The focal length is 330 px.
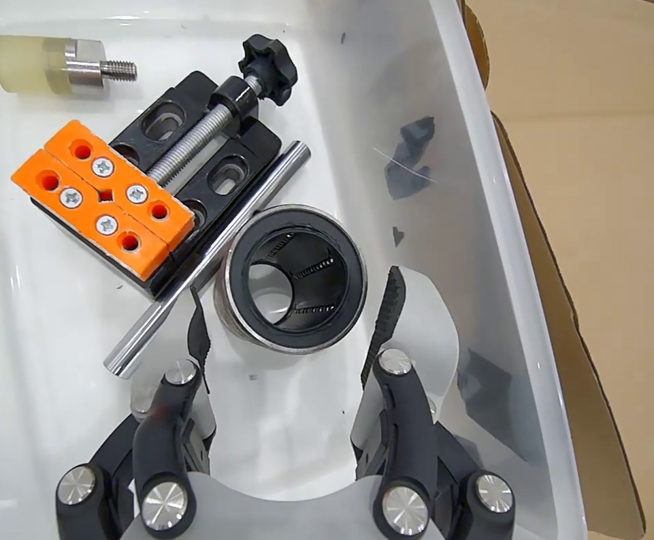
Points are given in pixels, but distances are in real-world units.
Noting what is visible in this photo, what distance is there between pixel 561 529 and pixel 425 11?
7.16 inches

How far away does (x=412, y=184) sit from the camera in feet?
0.49

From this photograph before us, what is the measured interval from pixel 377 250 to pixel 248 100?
9.7 centimetres

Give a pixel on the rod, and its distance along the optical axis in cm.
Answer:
(214,248), 15.4 cm

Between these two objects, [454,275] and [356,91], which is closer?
[454,275]

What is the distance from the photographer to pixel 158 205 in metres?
0.12

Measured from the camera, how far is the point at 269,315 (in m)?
0.17

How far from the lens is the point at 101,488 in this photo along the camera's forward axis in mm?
64

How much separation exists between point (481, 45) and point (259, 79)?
9.8 cm

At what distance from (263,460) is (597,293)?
20.4 centimetres

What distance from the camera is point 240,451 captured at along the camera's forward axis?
155 mm

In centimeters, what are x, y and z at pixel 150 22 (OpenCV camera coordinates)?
(-10.0, -13.9, 17.9)

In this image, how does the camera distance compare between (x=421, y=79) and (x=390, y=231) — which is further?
(x=390, y=231)

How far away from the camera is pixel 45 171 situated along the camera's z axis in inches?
4.25

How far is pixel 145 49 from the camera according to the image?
6.89 inches

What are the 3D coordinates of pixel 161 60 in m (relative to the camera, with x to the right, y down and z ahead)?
(-0.092, -0.115, 0.177)

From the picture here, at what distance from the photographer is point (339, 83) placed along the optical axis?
193mm

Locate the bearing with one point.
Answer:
(331, 240)

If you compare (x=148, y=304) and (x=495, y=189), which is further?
(x=148, y=304)

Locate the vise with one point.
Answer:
(113,206)
